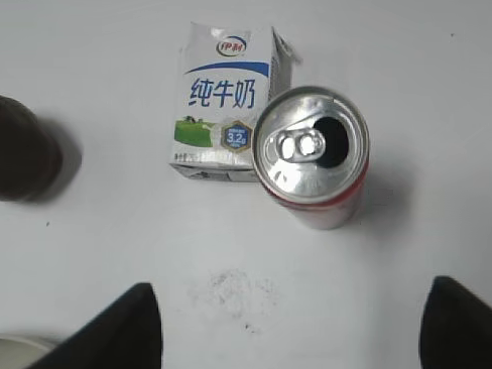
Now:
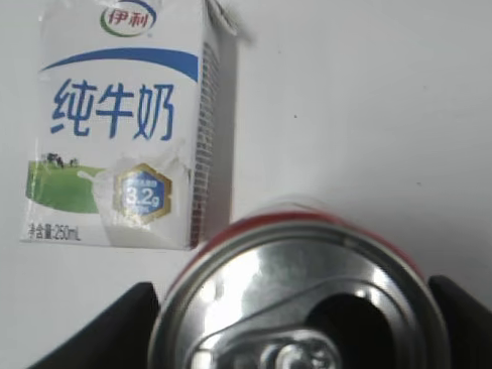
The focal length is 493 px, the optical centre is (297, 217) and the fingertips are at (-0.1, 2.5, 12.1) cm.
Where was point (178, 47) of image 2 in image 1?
[258, 60]
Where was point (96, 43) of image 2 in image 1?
[214, 60]
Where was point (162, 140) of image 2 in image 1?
[248, 108]
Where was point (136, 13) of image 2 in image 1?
[236, 44]
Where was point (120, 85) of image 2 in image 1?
[226, 81]
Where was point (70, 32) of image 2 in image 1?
[200, 55]
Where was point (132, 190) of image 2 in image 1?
[231, 134]
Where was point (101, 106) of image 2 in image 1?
[216, 91]
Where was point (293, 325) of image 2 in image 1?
[307, 128]
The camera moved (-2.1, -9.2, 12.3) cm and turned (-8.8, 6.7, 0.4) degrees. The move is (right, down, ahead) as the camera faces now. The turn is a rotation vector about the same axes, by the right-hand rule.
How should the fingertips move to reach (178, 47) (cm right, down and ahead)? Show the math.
Same point in image 1: (258, 60)
Lens distortion: small
Without the rotation = (258, 60) rotated by (8.8, -6.7, -0.4) degrees = (193, -32)
Disparity in y = -32 − 47 = -79 px
Pixels from centre = -32 − 217 = -249 px
Depth = (focal length × move down − pixels from centre × move ahead) ÷ disparity = (493 × (-9.2) − (-249) × 12.3) ÷ (-79) = (-4535.6 − (-3062.7)) ÷ (-79) = -1472.9 ÷ (-79) = 18.6 cm
Right of the camera = (x − centre x) × depth ÷ focal length = (178 − 297) × 18.6 ÷ 493 = -4.5 cm
Down from the camera = (y − centre y) × depth ÷ focal length = (47 − 217) × 18.6 ÷ 493 = -6.4 cm
Offset = (right, down, depth) − fingertips = (-4.5, -6.4, 18.6) − (-0.1, 2.5, 12.1) = (-4.4, -8.9, 6.5) cm
Would closing now pinch that exact spot? no
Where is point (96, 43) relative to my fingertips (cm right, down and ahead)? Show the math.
Same point in image 1: (214, 60)
Lens distortion: small
Without the rotation = (214, 60) rotated by (8.8, -6.7, -0.4) degrees = (144, -34)
Disparity in y = -34 − 43 = -77 px
Pixels from centre = -34 − 217 = -251 px
Depth = (focal length × move down − pixels from centre × move ahead) ÷ disparity = (493 × (-9.2) − (-251) × 12.3) ÷ (-77) = (-4535.6 − (-3087.3)) ÷ (-77) = -1448.3 ÷ (-77) = 18.8 cm
Right of the camera = (x − centre x) × depth ÷ focal length = (96 − 297) × 18.8 ÷ 493 = -7.7 cm
Down from the camera = (y − centre y) × depth ÷ focal length = (43 − 217) × 18.8 ÷ 493 = -6.6 cm
Offset = (right, down, depth) − fingertips = (-7.7, -6.6, 18.8) − (-0.1, 2.5, 12.1) = (-7.6, -9.1, 6.7) cm
Would closing now pinch that exact spot? no
